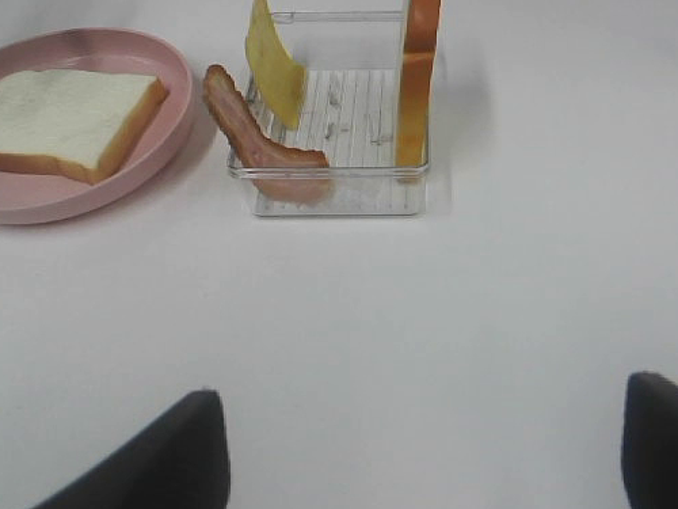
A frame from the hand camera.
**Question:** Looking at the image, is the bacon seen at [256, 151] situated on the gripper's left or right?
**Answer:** left

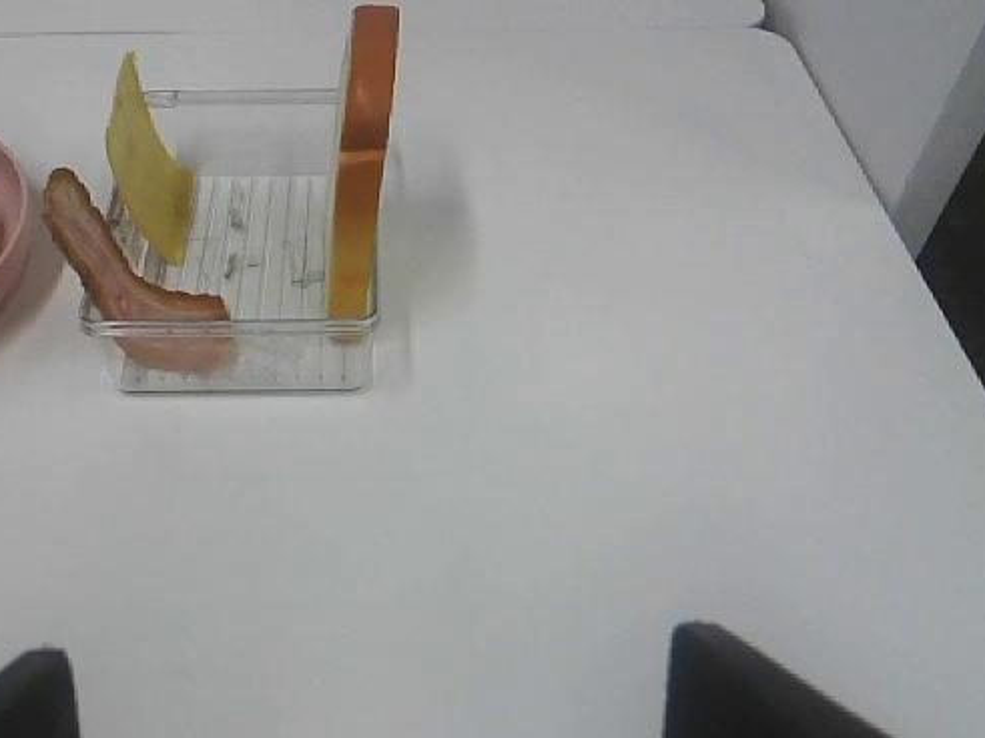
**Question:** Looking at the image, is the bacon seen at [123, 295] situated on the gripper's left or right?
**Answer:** left

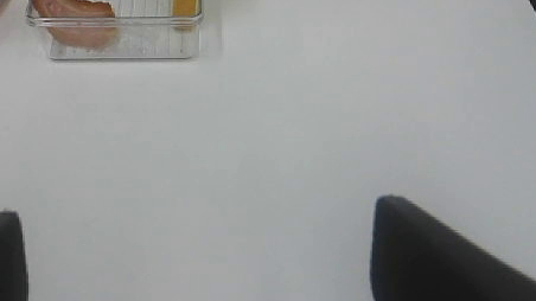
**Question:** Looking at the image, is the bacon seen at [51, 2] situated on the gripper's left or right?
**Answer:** left

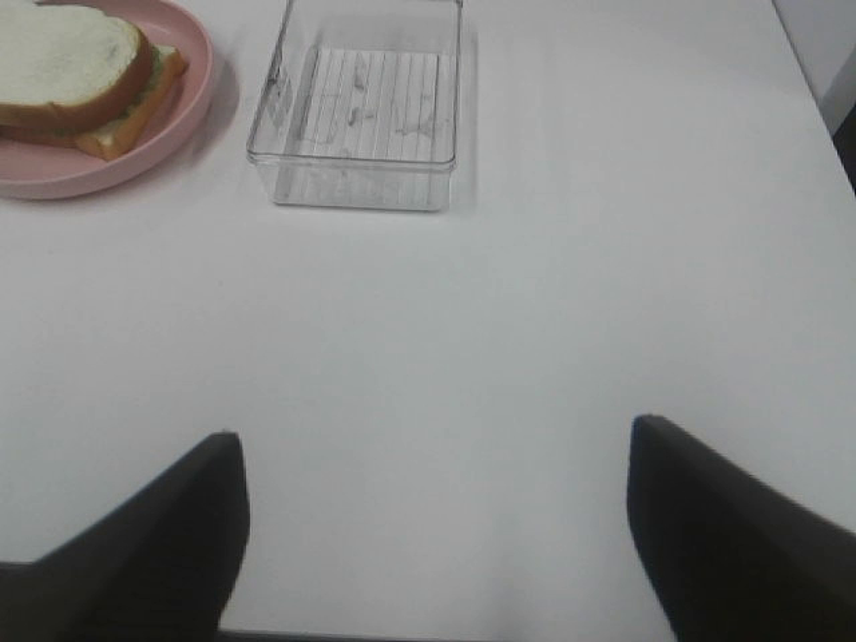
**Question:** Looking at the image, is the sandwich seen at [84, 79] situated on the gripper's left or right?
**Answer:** left

